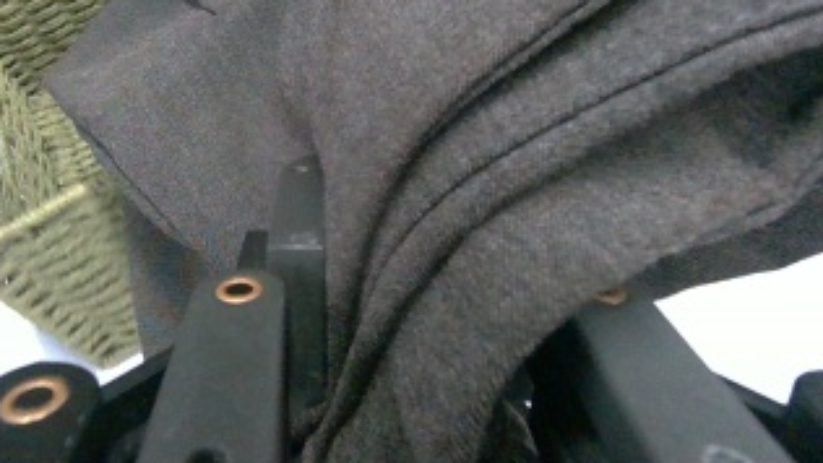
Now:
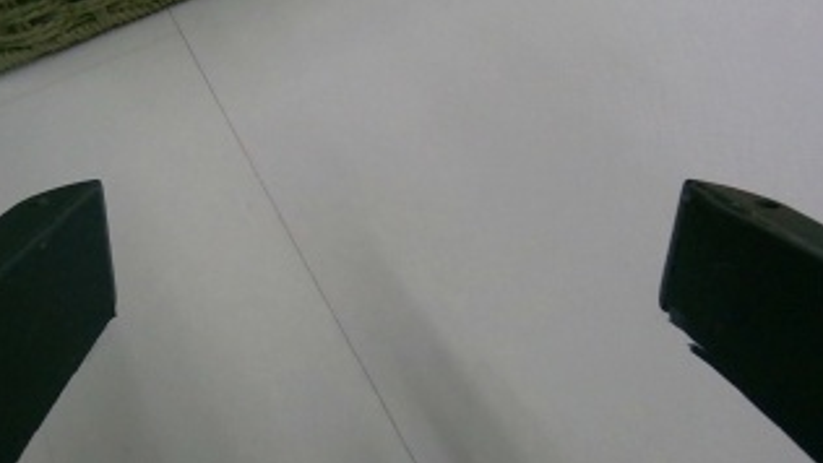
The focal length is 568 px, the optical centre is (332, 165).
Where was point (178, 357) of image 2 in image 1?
out of view
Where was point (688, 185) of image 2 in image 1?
on the gripper
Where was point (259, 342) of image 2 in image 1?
out of view
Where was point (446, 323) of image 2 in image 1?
out of view
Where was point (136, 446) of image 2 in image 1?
out of view
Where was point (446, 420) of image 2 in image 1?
out of view
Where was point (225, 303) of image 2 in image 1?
out of view
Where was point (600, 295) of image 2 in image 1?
out of view
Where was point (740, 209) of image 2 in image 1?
on the gripper
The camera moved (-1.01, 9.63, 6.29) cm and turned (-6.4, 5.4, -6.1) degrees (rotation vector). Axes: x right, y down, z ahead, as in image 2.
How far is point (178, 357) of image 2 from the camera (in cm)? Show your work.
In image 1: out of view, so can't triangulate
Depth ≈ 17.7 cm
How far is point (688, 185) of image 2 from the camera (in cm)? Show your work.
In image 1: it moves with the camera, so can't triangulate
Depth ≈ 8.6 cm
